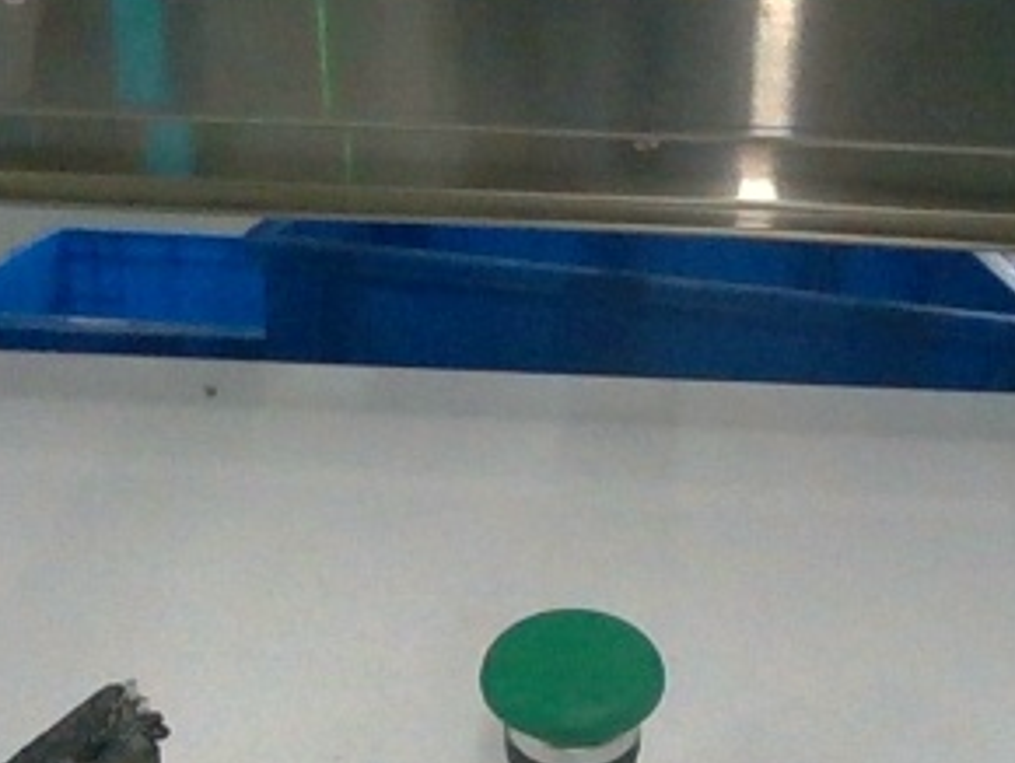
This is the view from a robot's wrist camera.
Side to side, the width of the green button is about 4 centimeters.
The image puts the green button at a depth of 29 centimeters.
